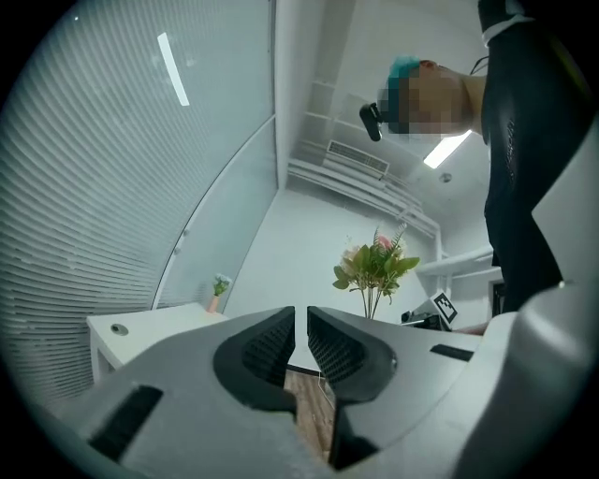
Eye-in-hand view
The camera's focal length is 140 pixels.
### From where this photo was taken, how far away is the spot at (x=312, y=261)?
a: 187 centimeters
b: 96 centimeters
a

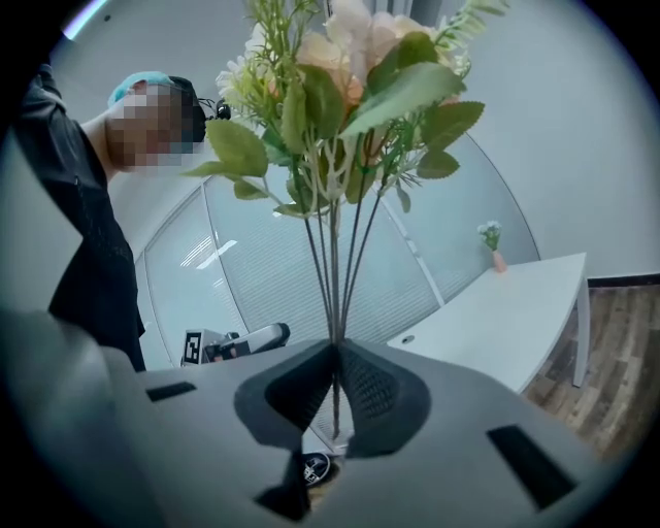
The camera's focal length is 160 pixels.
### From where this photo was taken, how far away is the spot at (x=276, y=171)?
a: 97 centimeters
b: 192 centimeters
a

